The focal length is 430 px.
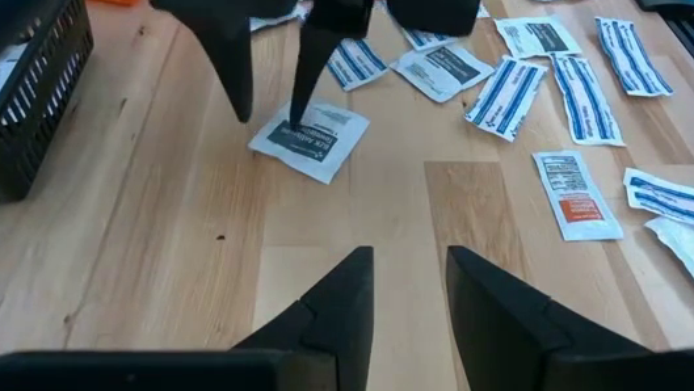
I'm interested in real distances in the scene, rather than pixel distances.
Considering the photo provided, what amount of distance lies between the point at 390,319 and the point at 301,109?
128 mm

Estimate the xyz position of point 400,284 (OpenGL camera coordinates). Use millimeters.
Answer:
(26, -43, -204)

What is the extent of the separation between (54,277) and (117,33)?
188mm

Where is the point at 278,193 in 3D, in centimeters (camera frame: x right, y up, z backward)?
(-3.6, 0.1, -23.3)

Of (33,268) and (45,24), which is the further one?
(45,24)

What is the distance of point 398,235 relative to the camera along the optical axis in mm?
219

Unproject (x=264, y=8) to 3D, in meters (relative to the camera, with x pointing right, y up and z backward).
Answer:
(-0.027, 0.061, -0.139)

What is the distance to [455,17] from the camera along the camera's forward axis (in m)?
0.176

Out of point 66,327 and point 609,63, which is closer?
point 66,327

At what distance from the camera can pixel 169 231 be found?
8.57 inches

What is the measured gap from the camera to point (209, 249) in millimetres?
212

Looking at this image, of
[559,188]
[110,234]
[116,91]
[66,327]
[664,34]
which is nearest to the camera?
[66,327]

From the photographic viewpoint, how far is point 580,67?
302mm

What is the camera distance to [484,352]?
7.9 cm

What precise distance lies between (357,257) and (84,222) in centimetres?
18.1

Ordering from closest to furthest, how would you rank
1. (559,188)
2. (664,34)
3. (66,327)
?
(66,327), (559,188), (664,34)

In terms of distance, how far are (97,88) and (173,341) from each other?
0.177m

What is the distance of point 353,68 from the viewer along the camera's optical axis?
294mm

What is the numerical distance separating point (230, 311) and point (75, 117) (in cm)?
16.0

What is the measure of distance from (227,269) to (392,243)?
0.082 meters

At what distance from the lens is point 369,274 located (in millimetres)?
89

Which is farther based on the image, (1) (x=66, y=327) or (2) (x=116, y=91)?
(2) (x=116, y=91)

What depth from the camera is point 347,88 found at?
0.925 feet
